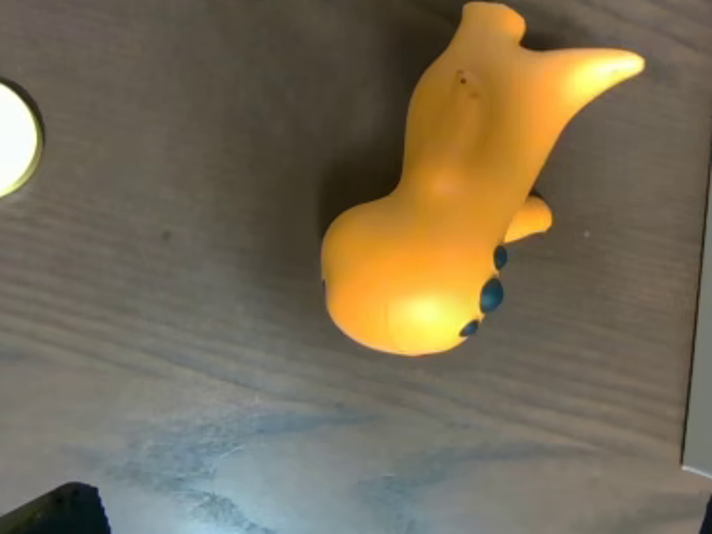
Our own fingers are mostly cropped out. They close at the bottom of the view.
For alignment with the yellow toy seen at (413,254), what lateral step should the arm take (mm)? -> right: 7 millimetres
Along the approach vector, what's the offset from the TCP to the yellow toy seen at (413,254) (mm)? -> about 133 millimetres
